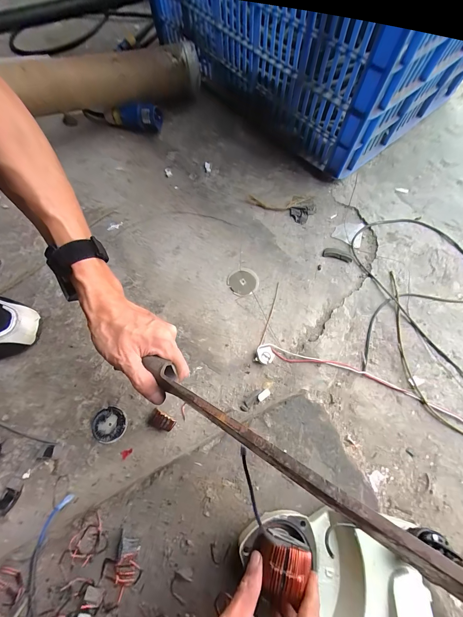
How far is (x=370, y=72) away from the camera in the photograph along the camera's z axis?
0.359 m

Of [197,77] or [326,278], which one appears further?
[197,77]

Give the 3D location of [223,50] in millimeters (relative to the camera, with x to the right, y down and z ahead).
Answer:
(-17, -544, 539)

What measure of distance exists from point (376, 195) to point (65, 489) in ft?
2.467

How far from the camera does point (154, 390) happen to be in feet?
0.826

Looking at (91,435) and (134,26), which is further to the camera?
(134,26)

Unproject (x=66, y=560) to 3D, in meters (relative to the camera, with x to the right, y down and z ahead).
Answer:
(-0.194, 0.296, 0.301)

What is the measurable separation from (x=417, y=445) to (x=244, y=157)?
621 millimetres

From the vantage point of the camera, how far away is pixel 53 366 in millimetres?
427

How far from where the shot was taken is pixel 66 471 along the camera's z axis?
1.236ft

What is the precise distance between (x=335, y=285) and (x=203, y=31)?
615 mm

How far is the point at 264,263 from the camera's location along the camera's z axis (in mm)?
483

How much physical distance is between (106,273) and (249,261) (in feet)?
0.870

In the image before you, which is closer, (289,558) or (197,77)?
(289,558)

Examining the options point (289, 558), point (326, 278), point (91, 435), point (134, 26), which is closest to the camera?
point (289, 558)

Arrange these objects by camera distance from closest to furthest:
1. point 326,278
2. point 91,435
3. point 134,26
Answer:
point 91,435 < point 326,278 < point 134,26

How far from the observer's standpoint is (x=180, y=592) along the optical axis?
0.290 m

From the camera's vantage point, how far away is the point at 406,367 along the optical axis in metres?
0.421

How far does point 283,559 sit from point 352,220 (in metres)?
0.531

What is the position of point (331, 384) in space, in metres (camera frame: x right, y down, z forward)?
(0.160, 0.122, 0.409)

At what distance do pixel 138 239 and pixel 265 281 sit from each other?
26.4cm

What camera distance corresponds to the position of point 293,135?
0.562 m

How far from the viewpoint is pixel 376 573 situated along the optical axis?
0.251 metres
